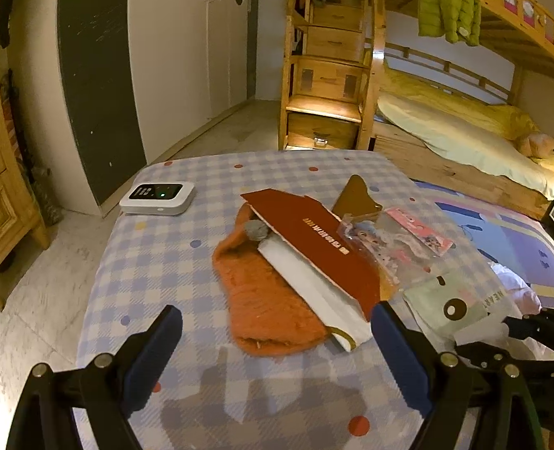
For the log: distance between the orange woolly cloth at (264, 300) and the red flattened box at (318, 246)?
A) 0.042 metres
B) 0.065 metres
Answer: B
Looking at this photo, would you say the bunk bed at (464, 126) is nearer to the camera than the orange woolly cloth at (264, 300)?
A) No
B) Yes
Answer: A
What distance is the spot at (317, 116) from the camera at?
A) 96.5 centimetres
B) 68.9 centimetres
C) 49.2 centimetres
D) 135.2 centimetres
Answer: D
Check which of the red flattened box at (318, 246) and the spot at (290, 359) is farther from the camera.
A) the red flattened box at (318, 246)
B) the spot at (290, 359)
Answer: A
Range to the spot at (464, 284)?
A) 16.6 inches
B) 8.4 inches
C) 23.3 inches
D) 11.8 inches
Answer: B
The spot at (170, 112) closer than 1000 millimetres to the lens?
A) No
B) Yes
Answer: A
